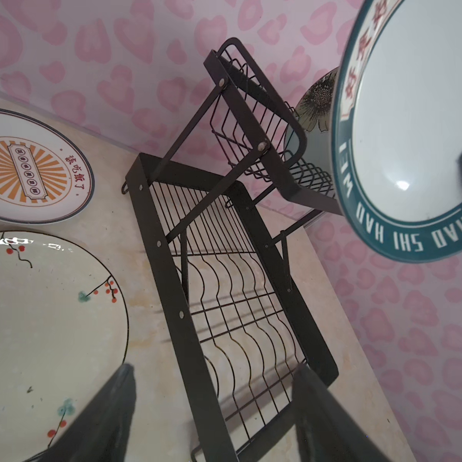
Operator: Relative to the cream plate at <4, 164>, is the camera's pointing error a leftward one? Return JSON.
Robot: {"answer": "no"}
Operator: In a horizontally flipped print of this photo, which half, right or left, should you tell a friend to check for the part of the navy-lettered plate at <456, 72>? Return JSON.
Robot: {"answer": "left"}
